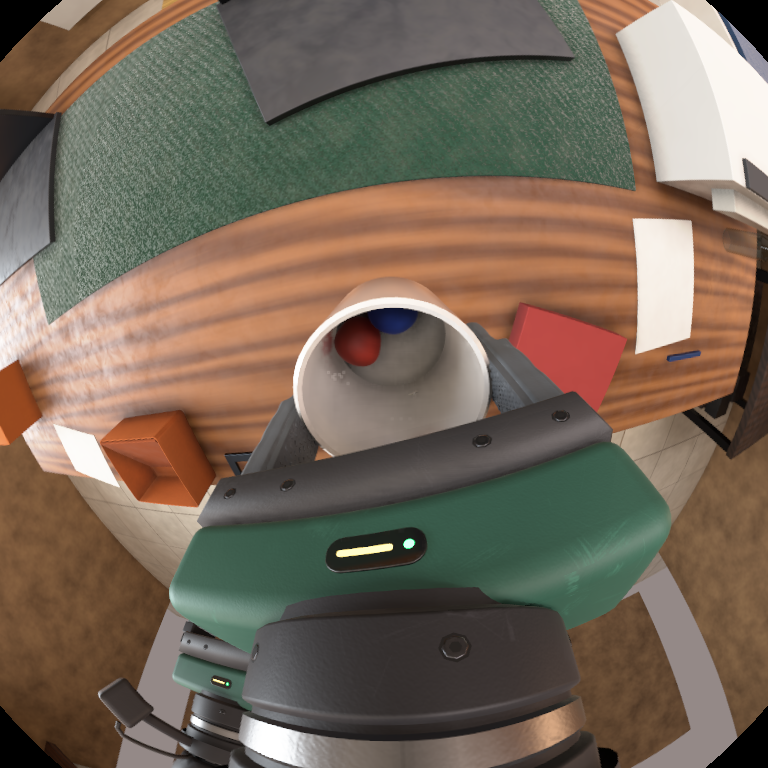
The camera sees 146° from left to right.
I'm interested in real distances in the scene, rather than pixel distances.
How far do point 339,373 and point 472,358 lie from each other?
0.312 ft

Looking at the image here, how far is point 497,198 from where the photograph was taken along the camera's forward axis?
0.35 meters

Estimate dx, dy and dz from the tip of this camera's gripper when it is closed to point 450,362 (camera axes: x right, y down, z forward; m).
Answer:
(0.037, -0.001, 0.008)

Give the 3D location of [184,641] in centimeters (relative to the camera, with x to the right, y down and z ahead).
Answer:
(-15.1, 19.5, 13.2)

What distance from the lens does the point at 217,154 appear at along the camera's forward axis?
0.31 metres

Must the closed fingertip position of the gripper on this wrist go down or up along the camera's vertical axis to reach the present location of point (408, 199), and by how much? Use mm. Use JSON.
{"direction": "up", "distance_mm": 238}

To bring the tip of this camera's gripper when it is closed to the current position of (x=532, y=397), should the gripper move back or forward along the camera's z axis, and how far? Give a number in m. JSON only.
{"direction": "back", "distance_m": 0.095}

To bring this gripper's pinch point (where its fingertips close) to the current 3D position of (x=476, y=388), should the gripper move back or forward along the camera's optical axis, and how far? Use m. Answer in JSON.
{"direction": "back", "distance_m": 0.043}

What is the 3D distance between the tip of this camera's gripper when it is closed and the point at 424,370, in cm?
4.5

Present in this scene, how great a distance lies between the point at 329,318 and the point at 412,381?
0.12 metres

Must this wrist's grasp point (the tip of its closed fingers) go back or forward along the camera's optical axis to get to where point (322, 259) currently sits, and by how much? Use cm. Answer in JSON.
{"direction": "forward", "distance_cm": 21.1}

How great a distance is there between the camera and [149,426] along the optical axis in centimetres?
46.1

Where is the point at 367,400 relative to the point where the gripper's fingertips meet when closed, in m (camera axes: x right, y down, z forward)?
(-0.018, 0.024, 0.020)

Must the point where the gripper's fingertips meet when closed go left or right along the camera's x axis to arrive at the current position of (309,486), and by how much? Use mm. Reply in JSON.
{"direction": "left", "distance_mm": 25}

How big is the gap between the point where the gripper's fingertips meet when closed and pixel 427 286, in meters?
0.27

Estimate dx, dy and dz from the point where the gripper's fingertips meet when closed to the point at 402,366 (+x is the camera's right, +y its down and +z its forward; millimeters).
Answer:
(7, 0, 37)

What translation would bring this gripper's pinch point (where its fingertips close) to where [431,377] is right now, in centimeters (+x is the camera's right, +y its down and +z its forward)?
(2.8, 0.8, 2.9)

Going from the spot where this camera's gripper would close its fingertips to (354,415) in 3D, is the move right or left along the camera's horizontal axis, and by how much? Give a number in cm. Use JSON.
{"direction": "left", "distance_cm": 2.4}

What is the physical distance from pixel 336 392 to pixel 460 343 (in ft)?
0.26

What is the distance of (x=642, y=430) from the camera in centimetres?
146.8
